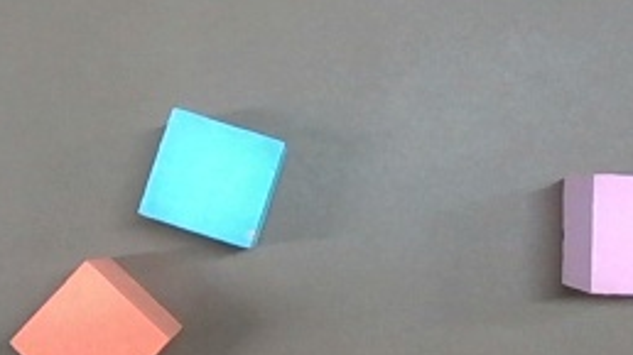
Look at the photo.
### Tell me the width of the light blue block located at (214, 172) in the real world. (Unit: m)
~0.062 m

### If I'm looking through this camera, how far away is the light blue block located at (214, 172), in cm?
~49.0 cm

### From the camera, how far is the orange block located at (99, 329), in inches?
~19.2 in

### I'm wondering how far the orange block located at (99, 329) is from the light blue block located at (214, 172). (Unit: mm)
~100 mm

